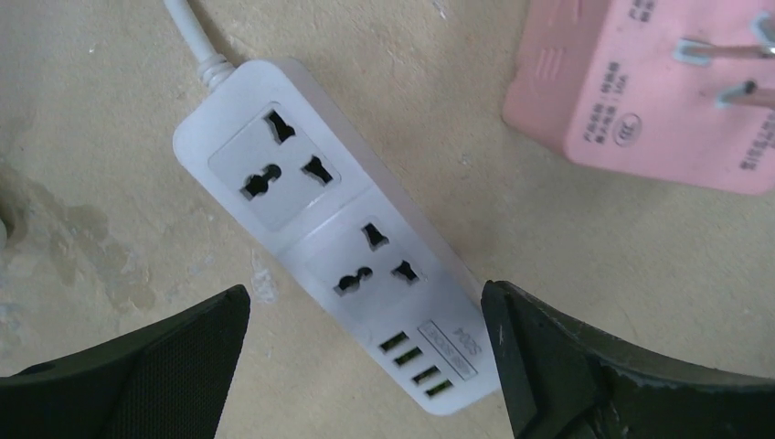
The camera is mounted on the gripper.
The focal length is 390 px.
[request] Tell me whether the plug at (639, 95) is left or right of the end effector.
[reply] right
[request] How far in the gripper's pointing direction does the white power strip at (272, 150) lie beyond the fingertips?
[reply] approximately 2.4 centimetres
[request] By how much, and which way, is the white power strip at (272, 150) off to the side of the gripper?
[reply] 3.2 centimetres left
